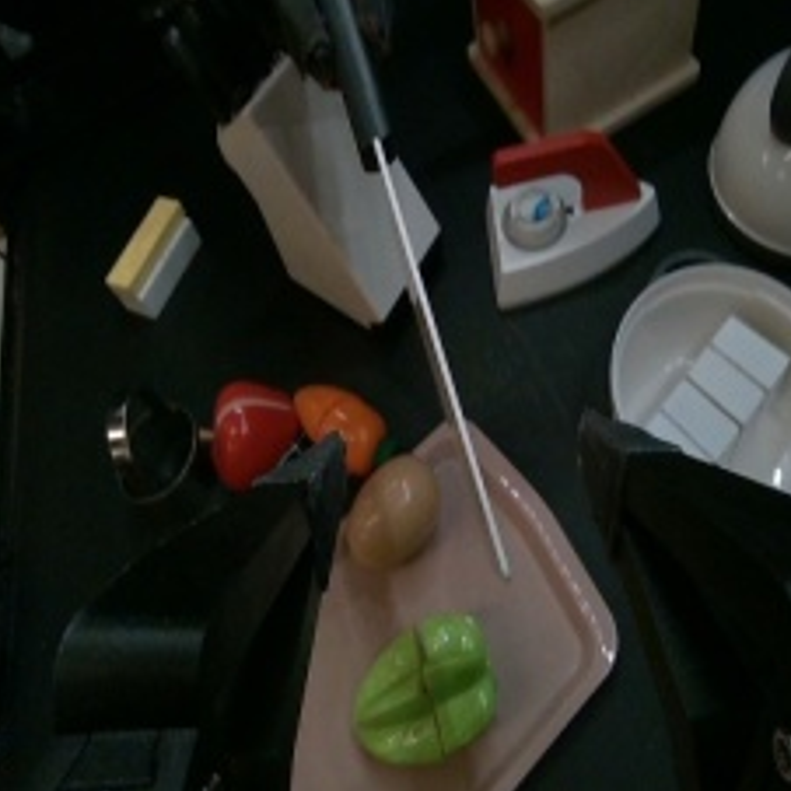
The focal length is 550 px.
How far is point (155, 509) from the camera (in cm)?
36.5
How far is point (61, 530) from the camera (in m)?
0.374
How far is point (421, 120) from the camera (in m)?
0.500
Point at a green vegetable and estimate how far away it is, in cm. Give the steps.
Position in the image: (428, 694)
Edge pixels: (358, 737), (488, 655)
Size in the image = sqrt((488 - 358)**2 + (737 - 655)**2) = 154 px
True size ~ 7.2 cm
Depth = focal length * true size / size in the image = 550 * 7.2 / 154 = 25.7 cm
